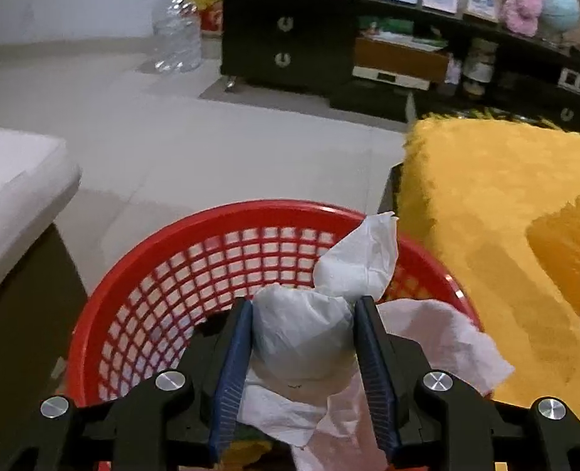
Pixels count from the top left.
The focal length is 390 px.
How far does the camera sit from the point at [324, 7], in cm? 117.5
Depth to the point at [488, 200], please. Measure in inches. 15.2
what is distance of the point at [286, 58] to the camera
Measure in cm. 132.6
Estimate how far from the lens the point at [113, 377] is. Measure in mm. 186
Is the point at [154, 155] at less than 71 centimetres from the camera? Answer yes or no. no
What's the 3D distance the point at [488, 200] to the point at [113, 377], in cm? 39.1
